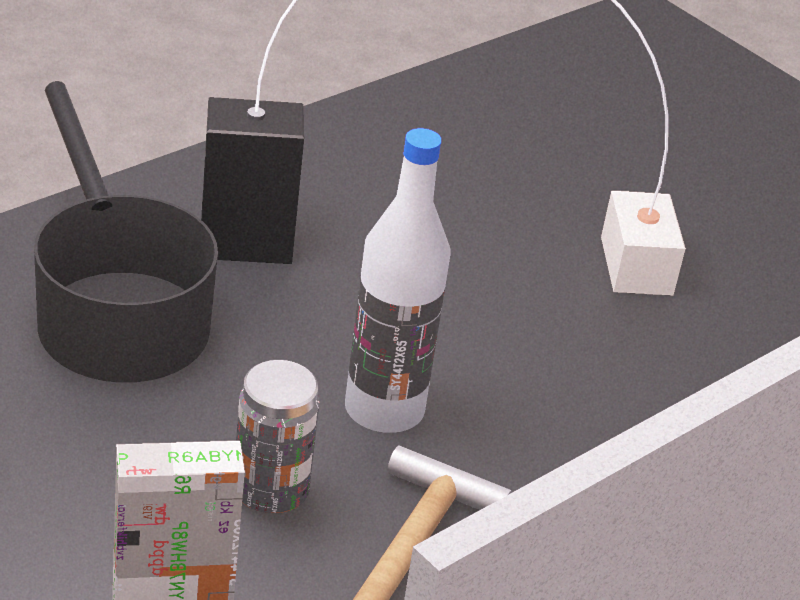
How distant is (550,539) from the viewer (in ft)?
3.307

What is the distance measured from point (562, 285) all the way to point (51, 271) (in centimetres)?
52.1

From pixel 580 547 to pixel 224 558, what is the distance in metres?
0.516

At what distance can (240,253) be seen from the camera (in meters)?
1.912

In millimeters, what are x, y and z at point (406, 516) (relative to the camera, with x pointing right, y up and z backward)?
(6, -191, -1660)

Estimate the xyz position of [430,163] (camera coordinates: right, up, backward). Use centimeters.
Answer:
(2.6, 11.5, -158.7)

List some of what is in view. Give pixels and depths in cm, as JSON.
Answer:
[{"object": "pot", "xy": [121, 270], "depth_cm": 187.6}, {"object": "hammer", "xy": [424, 514], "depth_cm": 162.8}]

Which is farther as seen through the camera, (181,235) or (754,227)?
(754,227)

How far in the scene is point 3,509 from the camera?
1.611 m

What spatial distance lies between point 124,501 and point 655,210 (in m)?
0.745

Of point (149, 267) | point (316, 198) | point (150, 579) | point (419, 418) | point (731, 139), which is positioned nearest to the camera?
point (150, 579)

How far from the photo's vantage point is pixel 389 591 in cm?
156.2

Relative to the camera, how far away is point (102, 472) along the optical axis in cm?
166.0

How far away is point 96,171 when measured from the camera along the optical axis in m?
1.843

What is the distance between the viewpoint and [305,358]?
1.812 metres

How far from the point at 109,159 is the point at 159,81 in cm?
27.2

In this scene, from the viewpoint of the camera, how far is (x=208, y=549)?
4.860 feet

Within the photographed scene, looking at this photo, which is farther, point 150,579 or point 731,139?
point 731,139
